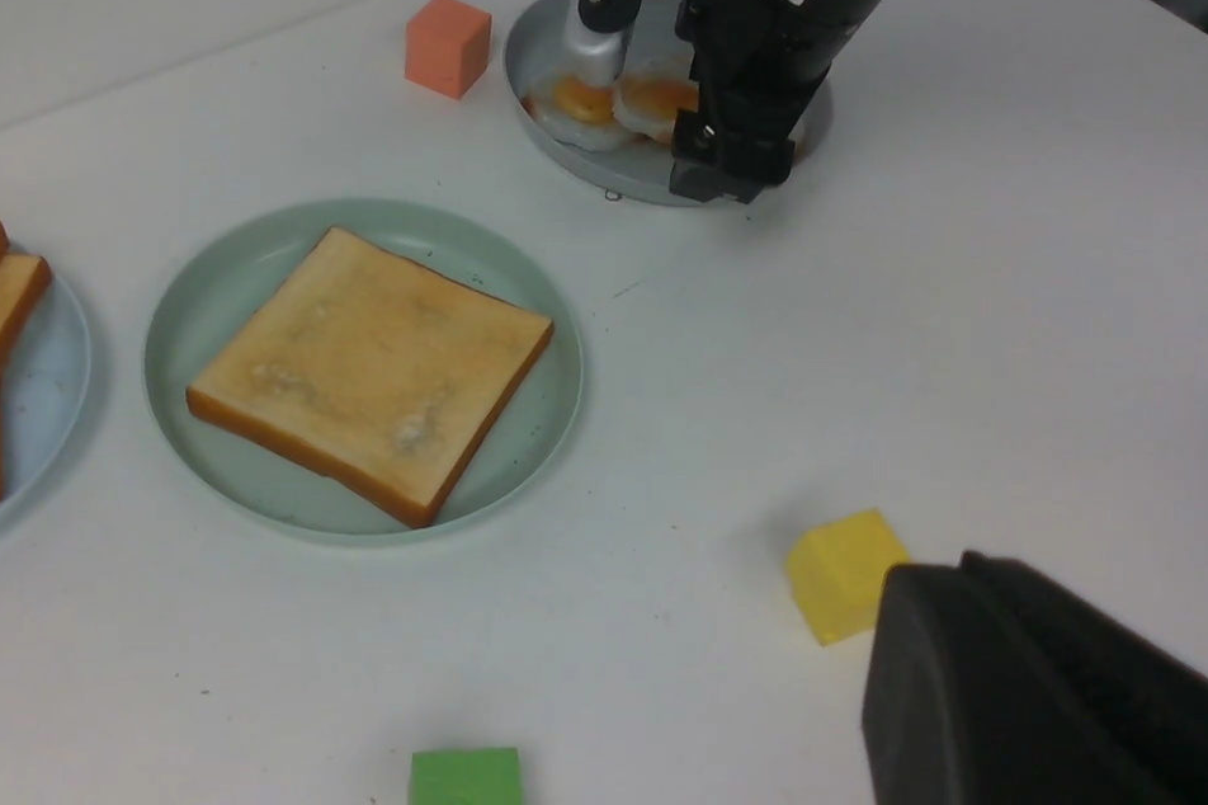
Is the width of the orange cube located at (448, 43) above 10 cm? Return a boolean. -> false
For this image, determine the depth of the yellow cube located at (840, 572). Roughly is fine. Answer in a sentence. -> The yellow cube located at (840, 572) sits 43 cm from the camera.
